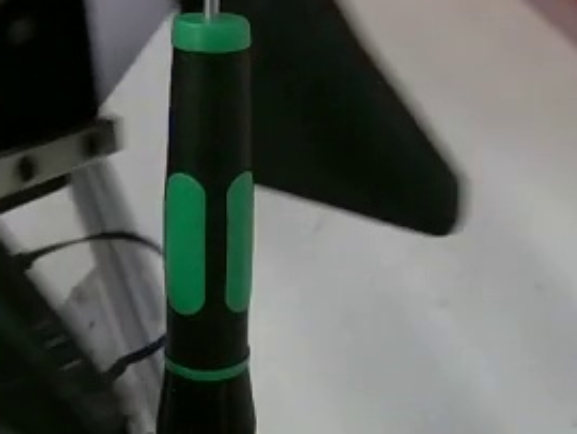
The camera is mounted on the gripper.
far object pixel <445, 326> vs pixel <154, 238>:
pixel <154, 238>
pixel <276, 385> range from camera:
44.7 centimetres
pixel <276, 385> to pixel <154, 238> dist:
16.3 centimetres
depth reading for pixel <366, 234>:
44.1 centimetres
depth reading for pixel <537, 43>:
41.2 centimetres
